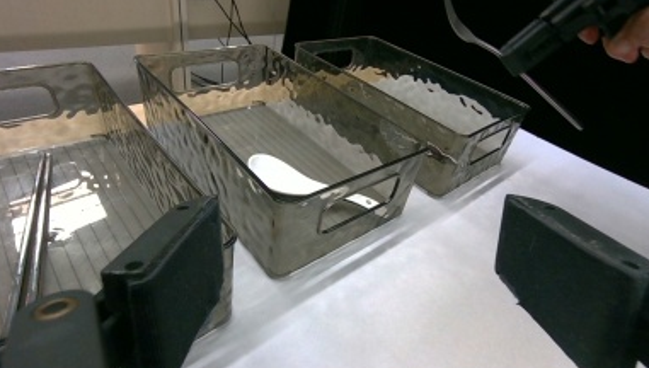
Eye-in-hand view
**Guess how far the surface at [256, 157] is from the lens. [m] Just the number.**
0.347

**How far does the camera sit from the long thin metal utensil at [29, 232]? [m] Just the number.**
0.264

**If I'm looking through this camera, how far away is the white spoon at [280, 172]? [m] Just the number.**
0.345

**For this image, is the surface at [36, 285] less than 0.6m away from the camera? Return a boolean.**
True

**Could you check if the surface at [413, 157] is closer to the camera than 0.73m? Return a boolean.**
True

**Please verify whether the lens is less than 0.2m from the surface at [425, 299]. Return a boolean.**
False

